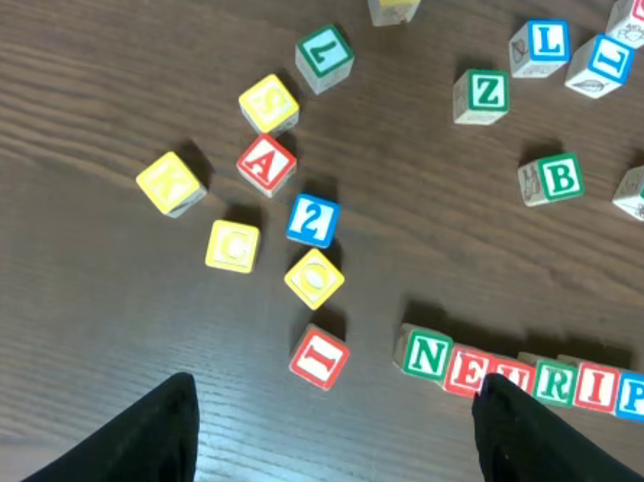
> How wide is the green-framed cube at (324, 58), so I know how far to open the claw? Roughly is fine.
roughly 38 millimetres
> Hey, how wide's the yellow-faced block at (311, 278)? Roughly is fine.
roughly 30 millimetres
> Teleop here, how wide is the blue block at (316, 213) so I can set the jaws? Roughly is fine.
roughly 30 millimetres
